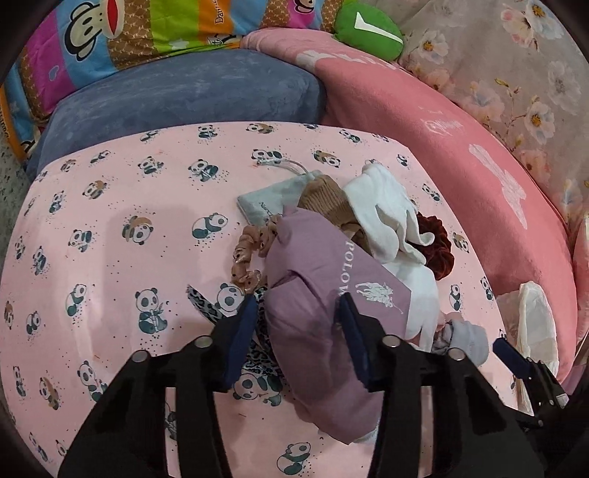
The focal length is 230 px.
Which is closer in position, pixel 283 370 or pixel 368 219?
pixel 283 370

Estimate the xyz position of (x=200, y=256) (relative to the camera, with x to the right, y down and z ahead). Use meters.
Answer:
(-0.078, 0.012, 0.167)

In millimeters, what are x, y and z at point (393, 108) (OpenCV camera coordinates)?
(196, -277, 385)

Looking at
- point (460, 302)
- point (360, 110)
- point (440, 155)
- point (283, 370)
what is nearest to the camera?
point (283, 370)

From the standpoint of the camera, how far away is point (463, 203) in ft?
1.15

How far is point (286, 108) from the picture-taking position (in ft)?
1.61

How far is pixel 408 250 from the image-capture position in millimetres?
167

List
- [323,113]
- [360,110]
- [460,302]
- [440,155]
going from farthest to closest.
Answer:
[323,113] > [360,110] > [440,155] > [460,302]

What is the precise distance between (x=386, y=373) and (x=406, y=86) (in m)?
0.73

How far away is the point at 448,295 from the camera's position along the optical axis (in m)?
0.20

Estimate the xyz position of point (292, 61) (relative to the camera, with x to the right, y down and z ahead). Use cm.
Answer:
(-2.2, -51.6, 50.3)

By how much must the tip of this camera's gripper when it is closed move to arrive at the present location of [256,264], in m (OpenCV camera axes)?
(-0.033, -0.016, 0.043)

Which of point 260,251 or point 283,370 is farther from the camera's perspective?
point 260,251

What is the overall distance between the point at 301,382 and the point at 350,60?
74.4cm

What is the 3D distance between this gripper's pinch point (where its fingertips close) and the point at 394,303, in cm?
6.1

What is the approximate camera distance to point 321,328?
0.10 m

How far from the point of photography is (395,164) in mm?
305

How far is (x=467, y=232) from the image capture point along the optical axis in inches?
14.31

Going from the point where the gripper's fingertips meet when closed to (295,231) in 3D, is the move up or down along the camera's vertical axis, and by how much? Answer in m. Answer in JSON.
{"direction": "up", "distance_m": 0.040}

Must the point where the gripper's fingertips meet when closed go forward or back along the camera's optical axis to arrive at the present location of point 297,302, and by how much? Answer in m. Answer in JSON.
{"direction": "back", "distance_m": 0.024}

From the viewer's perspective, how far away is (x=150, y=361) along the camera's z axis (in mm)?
62

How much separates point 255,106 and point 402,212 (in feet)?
1.37

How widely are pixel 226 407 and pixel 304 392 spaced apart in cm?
6.9

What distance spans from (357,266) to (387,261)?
0.146 feet

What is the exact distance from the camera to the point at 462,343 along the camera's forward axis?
134 millimetres

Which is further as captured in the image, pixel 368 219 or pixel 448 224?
pixel 448 224

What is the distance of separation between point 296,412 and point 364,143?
1.134 ft
